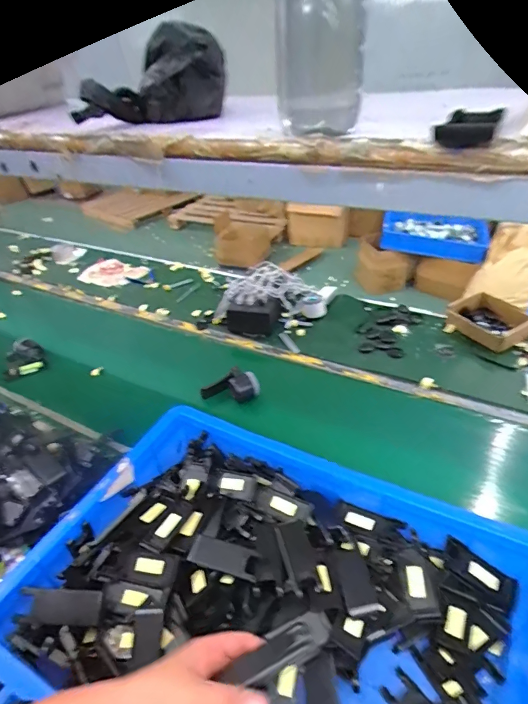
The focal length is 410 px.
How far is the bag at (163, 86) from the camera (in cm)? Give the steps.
Endpoints: (79, 83), (225, 79)
Physical size ≈ 15.7 cm
Size in the image = √((225 − 79)² + (83 − 79)²) = 146 px
Distance from the camera = focal length × physical size / size in the image = 410 × 15.7 / 146 = 44.1 cm
